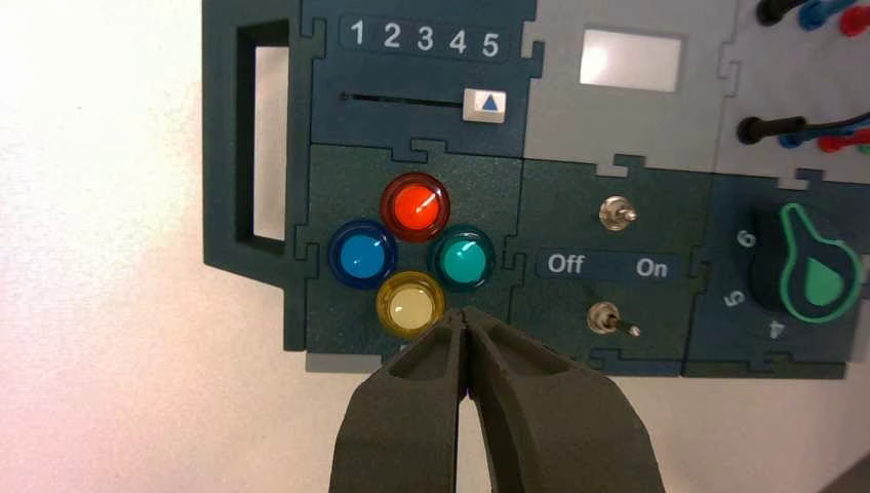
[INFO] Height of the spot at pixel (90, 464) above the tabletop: 0.0 inches.
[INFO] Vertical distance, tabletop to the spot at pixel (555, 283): 3.4 inches.
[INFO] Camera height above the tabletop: 11.7 inches.
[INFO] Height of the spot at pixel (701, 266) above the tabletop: 3.3 inches.
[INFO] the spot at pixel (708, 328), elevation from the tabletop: 3.4 inches.
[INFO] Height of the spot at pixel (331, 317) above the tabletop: 3.4 inches.
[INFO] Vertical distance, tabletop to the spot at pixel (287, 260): 3.4 inches.
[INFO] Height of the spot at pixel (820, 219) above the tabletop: 3.5 inches.
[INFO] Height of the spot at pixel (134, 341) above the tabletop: 0.0 inches.
